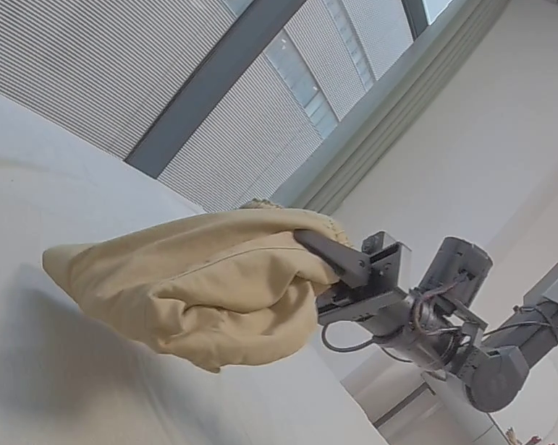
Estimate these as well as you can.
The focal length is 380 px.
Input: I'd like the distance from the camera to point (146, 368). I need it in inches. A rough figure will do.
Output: Its depth is about 16 in.
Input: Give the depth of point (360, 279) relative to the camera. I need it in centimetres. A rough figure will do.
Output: I'd say 34 cm.
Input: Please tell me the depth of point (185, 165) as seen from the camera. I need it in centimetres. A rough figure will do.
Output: Approximately 161 cm.
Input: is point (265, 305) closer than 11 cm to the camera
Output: no
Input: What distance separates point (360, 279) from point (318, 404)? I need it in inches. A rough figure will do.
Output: The distance is about 24 in.
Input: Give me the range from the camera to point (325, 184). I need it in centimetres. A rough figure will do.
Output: Close to 209 cm.
